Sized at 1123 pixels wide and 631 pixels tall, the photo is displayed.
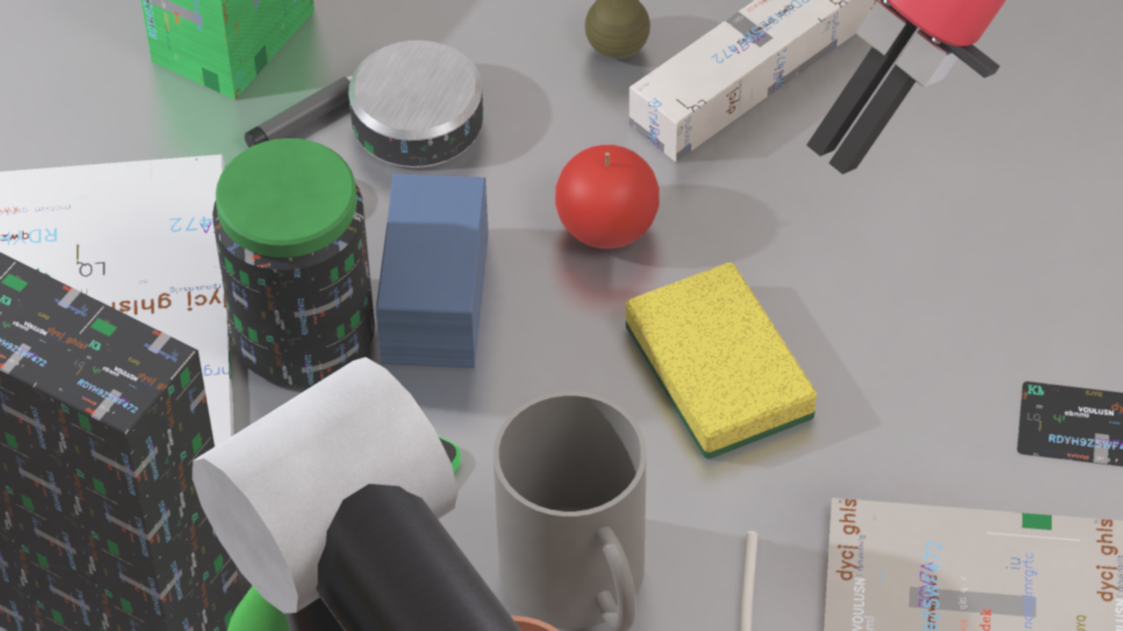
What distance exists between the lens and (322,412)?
3.663 feet

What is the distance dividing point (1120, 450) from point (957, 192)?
0.217m

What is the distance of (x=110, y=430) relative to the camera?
149.1 centimetres

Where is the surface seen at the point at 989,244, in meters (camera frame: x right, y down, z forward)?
(0.266, -0.044, 1.913)

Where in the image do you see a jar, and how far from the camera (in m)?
(294, 261), 1.757 m

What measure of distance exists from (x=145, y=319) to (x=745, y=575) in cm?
40.4

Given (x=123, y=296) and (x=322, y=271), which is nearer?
(x=322, y=271)

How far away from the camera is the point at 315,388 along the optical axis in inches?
44.55

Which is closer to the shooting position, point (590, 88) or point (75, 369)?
point (75, 369)

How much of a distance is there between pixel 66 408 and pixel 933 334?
23.53 inches

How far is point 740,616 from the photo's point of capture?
174.2 centimetres

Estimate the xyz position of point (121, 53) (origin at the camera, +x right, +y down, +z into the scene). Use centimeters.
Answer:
(-28.9, -17.2, 202.2)

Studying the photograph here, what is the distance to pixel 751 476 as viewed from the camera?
180.8 cm

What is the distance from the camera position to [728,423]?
180.1 centimetres

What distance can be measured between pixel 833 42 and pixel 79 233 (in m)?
0.504

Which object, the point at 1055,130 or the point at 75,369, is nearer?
the point at 75,369

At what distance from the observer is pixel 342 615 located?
1102 millimetres

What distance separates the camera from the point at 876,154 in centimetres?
196.0

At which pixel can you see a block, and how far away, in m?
(432, 271), 1.834 m
